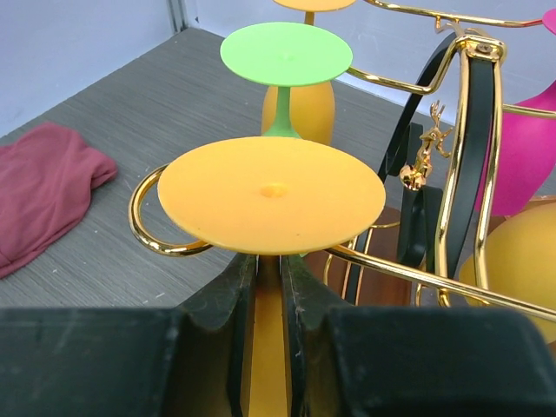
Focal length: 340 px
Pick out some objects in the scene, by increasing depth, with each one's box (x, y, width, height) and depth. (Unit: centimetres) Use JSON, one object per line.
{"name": "pink wine glass", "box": [475, 9, 81, 206], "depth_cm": 29.7}
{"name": "maroon cloth", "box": [0, 122, 117, 157], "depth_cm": 46.9}

